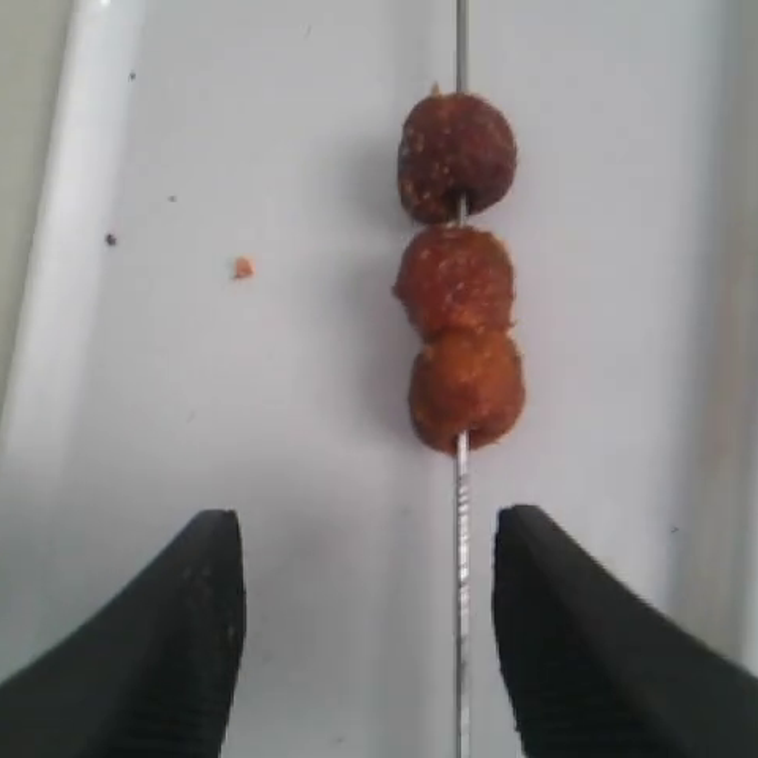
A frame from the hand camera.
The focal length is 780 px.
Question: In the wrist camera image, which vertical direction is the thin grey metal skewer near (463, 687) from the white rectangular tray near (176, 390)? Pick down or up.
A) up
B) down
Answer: B

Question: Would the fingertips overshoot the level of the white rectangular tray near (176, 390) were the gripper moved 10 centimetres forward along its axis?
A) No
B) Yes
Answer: B

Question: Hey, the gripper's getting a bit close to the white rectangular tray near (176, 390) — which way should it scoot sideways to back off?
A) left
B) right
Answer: B

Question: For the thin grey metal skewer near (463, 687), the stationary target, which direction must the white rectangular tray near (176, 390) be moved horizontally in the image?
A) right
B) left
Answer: A

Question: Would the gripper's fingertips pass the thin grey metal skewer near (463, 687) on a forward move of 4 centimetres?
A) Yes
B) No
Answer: A

